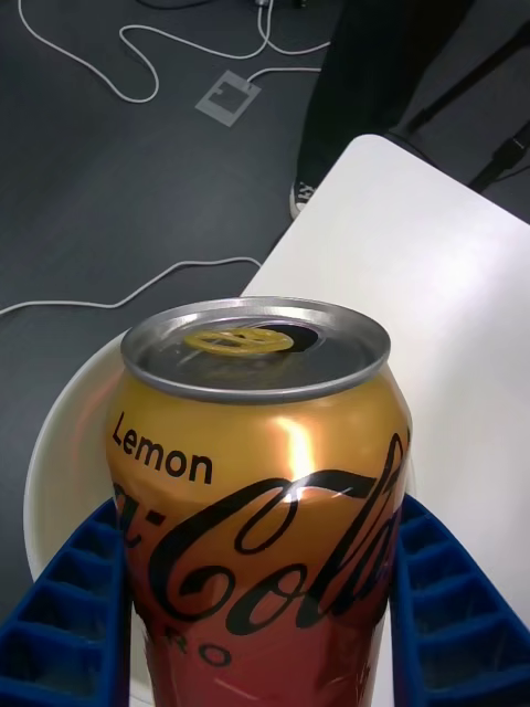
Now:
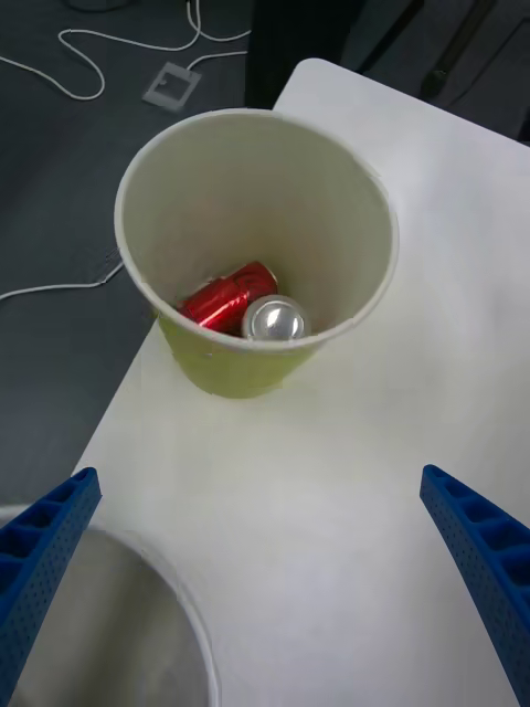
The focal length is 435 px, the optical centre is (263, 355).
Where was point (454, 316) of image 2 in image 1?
[484, 493]
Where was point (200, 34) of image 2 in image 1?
[267, 44]
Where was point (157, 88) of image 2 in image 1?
[212, 98]
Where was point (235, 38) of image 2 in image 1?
[307, 51]
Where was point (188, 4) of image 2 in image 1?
[260, 9]
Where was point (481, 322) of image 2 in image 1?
[517, 504]
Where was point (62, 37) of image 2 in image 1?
[123, 33]
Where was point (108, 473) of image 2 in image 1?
hidden
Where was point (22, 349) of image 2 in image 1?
[29, 364]
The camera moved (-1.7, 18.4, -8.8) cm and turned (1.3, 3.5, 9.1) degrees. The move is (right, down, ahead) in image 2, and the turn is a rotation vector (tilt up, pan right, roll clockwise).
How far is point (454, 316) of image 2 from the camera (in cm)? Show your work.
Match in image 1: (484, 493)
Lens distortion: small
Corrected for the turn = (484, 493) rotated by (-1.3, -3.5, -9.1) degrees = (472, 466)
Parallax in y = 466 - 316 = 150 px
Pixels from centre = 466 - 355 = 111 px
Depth = (focal length × move down - pixels from centre × move ahead) / parallax = (435 × 18.4 - 111 × (-8.8)) / 150 = (8004 - (-976.8)) / 150 = 8980.8 / 150 = 59.9 cm
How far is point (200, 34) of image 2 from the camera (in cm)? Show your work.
Match in image 1: (267, 44)
Lens distortion: small
Corrected for the turn = (267, 44) rotated by (-1.3, -3.5, -9.1) degrees = (193, 63)
Parallax in y = 63 - 34 = 29 px
Pixels from centre = 63 - 355 = -292 px
Depth = (focal length × move down - pixels from centre × move ahead) / parallax = (435 × 18.4 - (-292) × (-8.8)) / 29 = (8004 - 2569.6) / 29 = 5434.4 / 29 = 187.4 cm
